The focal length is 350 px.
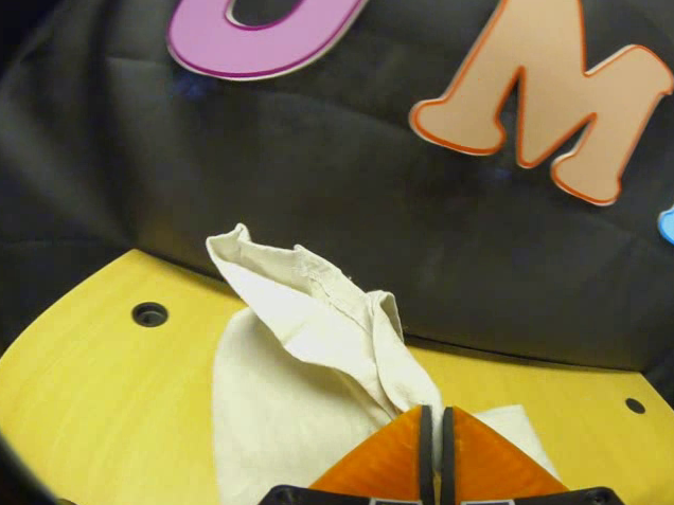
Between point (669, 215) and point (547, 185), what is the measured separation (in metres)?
0.227

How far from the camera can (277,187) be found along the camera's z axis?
381 millimetres

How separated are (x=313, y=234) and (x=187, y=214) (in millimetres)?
175

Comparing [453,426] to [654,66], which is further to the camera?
[654,66]

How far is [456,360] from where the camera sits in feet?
1.503

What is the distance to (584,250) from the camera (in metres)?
0.357

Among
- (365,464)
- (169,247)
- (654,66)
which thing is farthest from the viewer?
(169,247)

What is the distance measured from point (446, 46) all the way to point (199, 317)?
18.56 inches

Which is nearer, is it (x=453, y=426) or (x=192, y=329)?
(x=453, y=426)

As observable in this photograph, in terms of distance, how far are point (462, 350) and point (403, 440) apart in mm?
422

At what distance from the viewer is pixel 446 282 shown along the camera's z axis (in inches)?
16.09

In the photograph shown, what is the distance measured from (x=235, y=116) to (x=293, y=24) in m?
0.127

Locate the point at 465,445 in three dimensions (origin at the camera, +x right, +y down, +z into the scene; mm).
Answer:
(40, 79, 96)

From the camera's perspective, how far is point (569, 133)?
291 millimetres

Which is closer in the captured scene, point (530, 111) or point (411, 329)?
point (530, 111)

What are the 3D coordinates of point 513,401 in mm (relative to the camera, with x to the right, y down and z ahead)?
(239, 250, 396)

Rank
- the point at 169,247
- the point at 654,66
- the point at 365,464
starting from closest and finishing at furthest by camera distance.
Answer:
the point at 365,464
the point at 654,66
the point at 169,247

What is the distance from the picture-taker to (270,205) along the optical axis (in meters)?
0.393

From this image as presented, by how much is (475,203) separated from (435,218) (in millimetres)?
50

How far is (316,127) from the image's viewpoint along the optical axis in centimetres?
33.8

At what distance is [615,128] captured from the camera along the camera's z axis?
0.272 metres

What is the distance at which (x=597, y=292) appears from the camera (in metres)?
0.385

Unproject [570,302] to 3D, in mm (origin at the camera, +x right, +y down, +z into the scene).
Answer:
(331, 83, 398)
